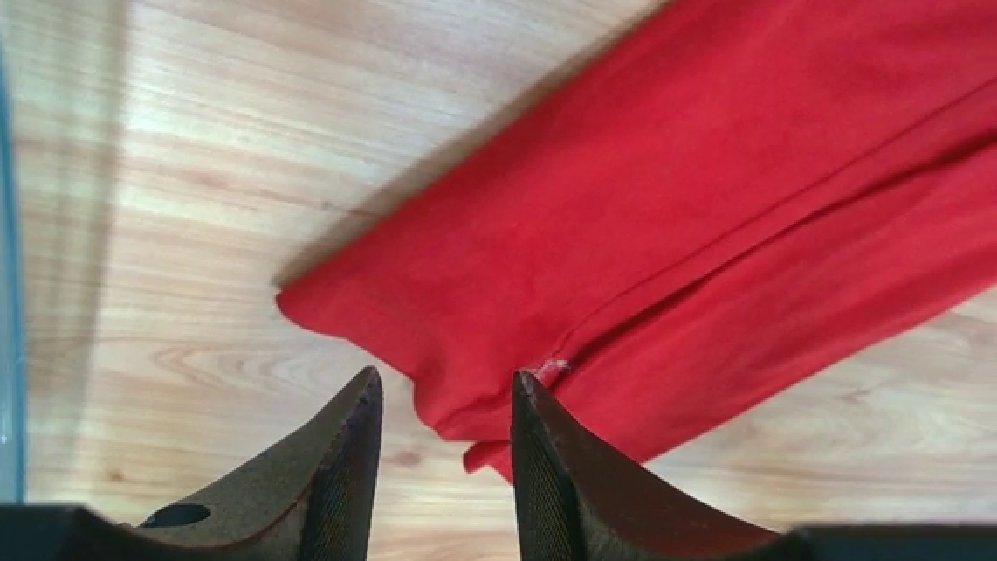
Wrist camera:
Measured along the approach axis, the fingertips are short of the red cloth @ (758,193) by 12.0 centimetres.
The lateral correction needed for the red cloth @ (758,193) is to the right.
